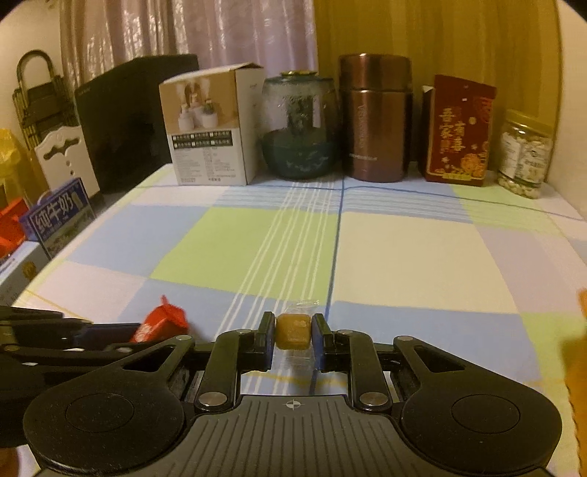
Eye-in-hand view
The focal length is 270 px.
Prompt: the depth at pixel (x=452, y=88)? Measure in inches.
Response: 11.2 inches

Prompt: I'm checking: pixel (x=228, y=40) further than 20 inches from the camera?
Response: yep

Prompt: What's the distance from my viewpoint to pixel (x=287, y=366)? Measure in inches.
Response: 6.8 inches

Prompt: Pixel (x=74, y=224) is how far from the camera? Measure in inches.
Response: 24.5 inches

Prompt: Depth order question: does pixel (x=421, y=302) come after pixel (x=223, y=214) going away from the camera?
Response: nope

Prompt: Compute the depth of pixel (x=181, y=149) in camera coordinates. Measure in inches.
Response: 15.5 inches

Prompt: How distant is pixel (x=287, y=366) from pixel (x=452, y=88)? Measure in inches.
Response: 15.7 inches

